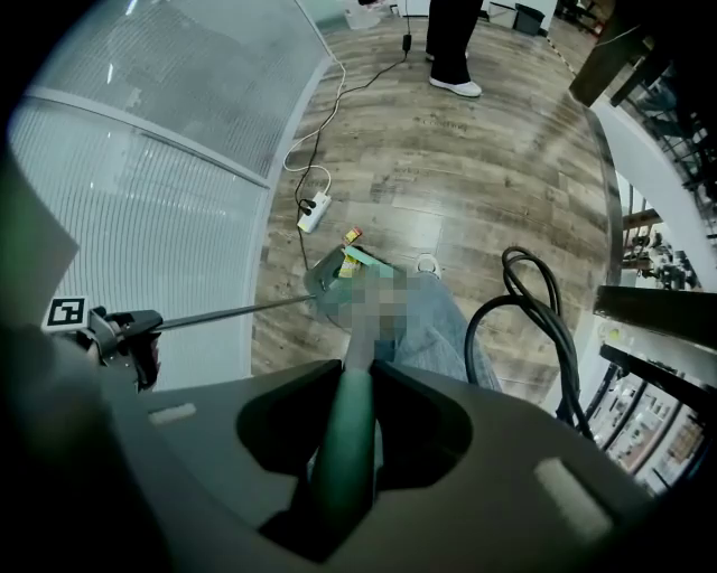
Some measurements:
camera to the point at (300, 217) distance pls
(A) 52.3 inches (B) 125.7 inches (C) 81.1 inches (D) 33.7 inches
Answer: D
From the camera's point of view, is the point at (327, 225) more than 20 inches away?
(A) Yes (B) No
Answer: A
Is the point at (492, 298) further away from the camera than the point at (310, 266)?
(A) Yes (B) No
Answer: B
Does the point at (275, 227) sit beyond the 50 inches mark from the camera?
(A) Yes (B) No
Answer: B
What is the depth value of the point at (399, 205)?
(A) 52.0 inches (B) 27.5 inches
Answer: B
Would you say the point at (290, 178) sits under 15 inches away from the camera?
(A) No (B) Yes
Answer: A
